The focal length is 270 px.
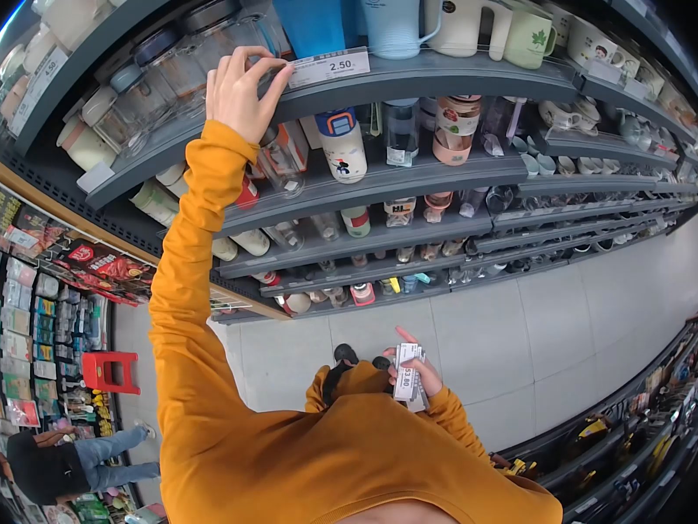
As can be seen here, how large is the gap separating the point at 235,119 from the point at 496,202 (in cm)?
76.2

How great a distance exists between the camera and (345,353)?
57.79 inches

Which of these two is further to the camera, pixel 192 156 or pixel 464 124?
pixel 464 124

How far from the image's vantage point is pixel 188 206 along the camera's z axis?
246 mm

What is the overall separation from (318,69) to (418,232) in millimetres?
623

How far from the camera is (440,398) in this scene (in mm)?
412

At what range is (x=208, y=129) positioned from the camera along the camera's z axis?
0.233 metres

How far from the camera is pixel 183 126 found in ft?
1.006

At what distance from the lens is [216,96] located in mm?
216

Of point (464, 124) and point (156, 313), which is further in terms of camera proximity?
point (464, 124)

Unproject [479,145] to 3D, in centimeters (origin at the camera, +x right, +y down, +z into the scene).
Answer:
(29.4, -26.1, 50.8)

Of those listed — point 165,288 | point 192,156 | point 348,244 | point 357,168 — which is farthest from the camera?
point 348,244

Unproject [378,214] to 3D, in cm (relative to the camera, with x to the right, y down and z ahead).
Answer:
(8.6, -13.9, 76.8)

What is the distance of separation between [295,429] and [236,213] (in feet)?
1.445

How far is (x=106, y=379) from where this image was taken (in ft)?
4.883

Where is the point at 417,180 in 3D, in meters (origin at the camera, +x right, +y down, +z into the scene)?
(0.141, -0.168, 0.521)

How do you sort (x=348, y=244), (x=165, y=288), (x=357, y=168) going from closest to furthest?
(x=165, y=288) < (x=357, y=168) < (x=348, y=244)

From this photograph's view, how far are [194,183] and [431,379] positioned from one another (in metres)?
0.451

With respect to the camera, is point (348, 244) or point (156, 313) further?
point (348, 244)

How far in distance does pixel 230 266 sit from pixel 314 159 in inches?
18.28

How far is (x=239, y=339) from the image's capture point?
1.564 m

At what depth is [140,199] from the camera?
1.413ft

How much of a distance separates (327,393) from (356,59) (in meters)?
0.610
